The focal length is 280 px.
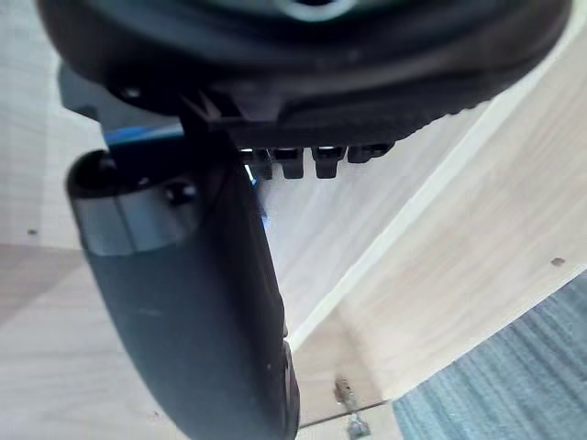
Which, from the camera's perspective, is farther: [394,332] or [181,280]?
[394,332]

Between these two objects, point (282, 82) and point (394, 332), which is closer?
point (282, 82)

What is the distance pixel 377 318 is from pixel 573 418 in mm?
336

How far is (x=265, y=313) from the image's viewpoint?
0.219 feet

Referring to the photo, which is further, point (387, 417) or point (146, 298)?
point (387, 417)

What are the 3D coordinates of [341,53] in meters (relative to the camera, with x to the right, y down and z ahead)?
(0.007, -0.029, 0.047)

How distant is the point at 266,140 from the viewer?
0.226ft

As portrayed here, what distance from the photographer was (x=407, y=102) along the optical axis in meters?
0.056

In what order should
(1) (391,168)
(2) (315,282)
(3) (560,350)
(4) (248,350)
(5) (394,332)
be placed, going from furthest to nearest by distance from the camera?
(5) (394,332) > (3) (560,350) > (2) (315,282) > (1) (391,168) > (4) (248,350)

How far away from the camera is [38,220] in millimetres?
435

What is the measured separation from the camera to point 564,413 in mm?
416

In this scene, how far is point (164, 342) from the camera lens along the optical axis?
54mm

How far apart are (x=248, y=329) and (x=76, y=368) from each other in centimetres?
45.3

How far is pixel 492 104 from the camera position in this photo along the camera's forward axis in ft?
0.465

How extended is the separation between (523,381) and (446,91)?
0.612m

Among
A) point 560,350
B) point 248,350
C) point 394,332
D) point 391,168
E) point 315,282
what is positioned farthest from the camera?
point 394,332

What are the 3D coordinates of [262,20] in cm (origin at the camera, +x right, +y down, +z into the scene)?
(-0.6, -3.2, 4.3)

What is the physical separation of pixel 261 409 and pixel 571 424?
602 mm

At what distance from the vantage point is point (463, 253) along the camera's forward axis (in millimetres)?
435

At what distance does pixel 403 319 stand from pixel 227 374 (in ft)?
1.905

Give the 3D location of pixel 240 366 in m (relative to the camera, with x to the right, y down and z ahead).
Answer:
(-0.013, 0.032, 0.063)

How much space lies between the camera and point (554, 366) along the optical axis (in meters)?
0.435
